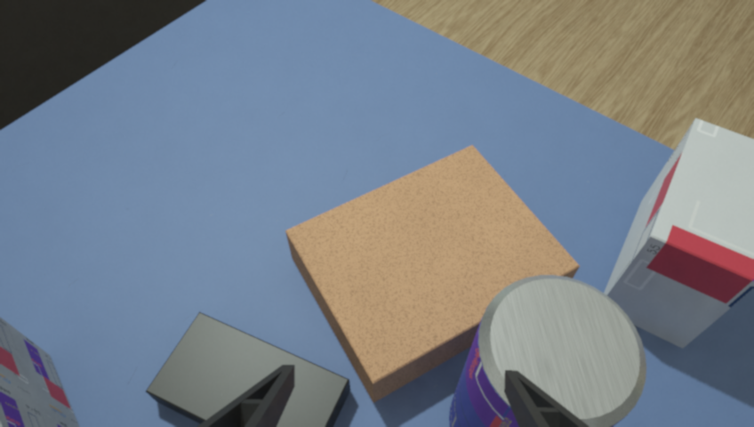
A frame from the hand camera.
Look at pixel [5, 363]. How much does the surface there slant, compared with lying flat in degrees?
90°.
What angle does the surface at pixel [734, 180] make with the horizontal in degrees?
0°.
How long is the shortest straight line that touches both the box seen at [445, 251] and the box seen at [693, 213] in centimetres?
2.2 cm.
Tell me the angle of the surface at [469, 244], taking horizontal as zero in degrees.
0°.
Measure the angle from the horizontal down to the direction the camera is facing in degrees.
55°.
